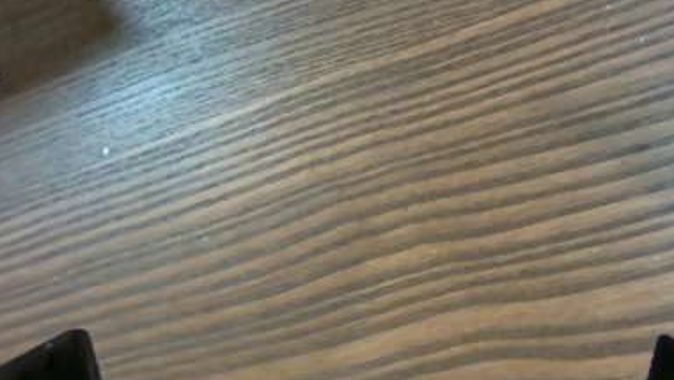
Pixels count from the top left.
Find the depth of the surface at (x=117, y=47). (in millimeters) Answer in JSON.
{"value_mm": 220}
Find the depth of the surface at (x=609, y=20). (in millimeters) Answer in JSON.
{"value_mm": 175}
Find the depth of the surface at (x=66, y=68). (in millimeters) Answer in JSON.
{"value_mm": 228}
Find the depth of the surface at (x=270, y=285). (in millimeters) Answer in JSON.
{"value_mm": 242}
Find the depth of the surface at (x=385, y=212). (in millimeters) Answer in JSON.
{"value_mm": 218}
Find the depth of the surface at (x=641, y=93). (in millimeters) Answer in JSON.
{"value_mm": 180}
